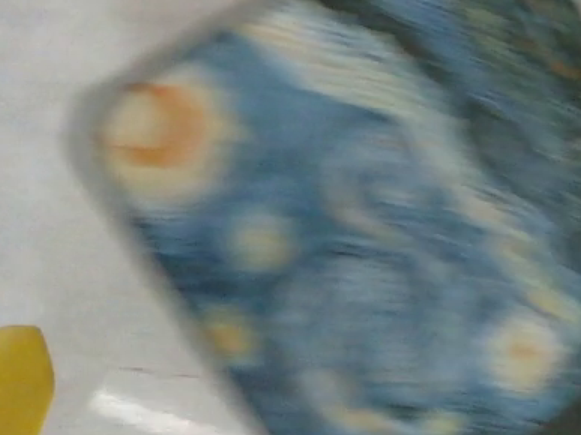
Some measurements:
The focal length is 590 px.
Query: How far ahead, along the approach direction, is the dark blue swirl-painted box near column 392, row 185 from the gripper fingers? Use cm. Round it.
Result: 6 cm
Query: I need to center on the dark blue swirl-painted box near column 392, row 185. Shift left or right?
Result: right
